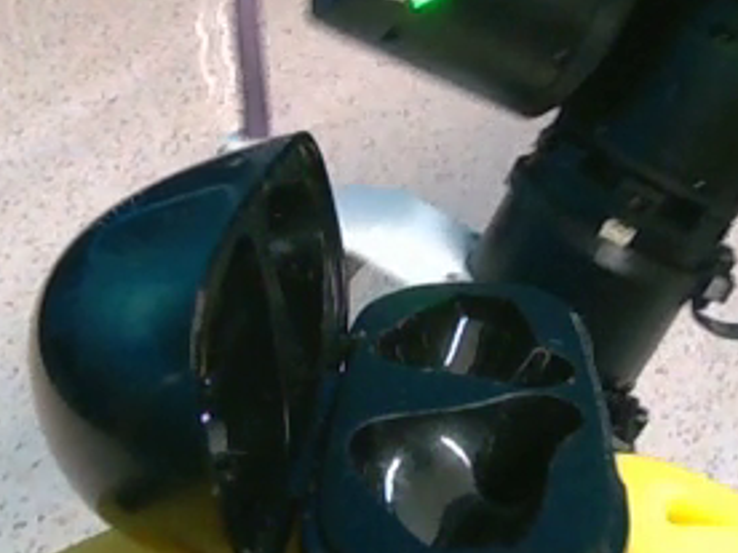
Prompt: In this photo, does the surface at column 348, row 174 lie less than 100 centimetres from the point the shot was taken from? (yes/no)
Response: yes

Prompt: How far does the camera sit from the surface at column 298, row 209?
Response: 8.8 centimetres

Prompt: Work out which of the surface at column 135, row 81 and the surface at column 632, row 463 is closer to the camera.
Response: the surface at column 632, row 463

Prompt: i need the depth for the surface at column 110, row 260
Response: 6.6 centimetres

